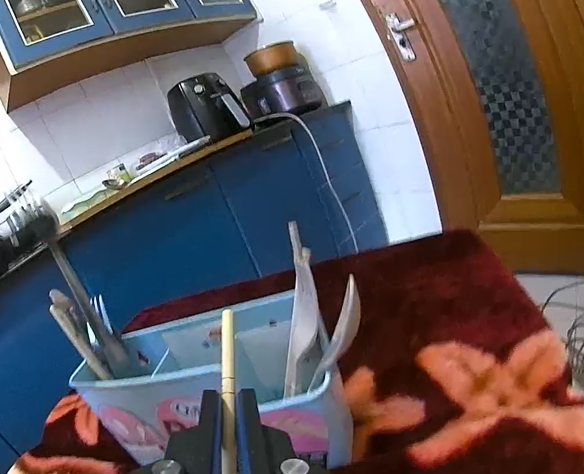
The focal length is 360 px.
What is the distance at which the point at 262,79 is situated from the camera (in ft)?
4.418

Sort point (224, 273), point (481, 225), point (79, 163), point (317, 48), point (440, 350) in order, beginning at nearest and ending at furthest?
point (440, 350) → point (224, 273) → point (79, 163) → point (481, 225) → point (317, 48)

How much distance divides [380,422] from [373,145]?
139.3 centimetres

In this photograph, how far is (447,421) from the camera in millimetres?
218

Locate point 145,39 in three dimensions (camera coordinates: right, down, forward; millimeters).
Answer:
(-493, -779, 1120)

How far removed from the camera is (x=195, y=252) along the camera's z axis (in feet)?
3.012

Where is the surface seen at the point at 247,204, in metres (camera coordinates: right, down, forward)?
(-0.130, -0.097, 1.055)

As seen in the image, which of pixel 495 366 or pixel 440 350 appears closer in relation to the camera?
pixel 495 366

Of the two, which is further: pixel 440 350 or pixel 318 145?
pixel 318 145

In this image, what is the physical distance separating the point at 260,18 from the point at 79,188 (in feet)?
3.636

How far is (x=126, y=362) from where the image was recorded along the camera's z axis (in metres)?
0.252

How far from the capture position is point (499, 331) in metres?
0.258

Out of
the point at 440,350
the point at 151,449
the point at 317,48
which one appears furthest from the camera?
the point at 317,48

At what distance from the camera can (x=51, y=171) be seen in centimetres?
105.7

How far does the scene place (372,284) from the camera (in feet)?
1.332

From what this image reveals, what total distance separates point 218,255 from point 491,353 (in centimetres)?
81.6

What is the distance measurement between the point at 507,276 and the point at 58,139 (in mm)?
1365

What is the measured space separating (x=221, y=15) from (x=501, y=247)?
1424 millimetres

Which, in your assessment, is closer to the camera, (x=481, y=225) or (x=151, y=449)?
(x=151, y=449)

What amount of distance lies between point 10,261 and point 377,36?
1416mm

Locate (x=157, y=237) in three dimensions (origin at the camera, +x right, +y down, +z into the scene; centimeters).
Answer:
(-33.0, -0.4, 84.0)

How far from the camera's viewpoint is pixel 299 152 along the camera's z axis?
1.237m

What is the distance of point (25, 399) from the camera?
56.4 centimetres
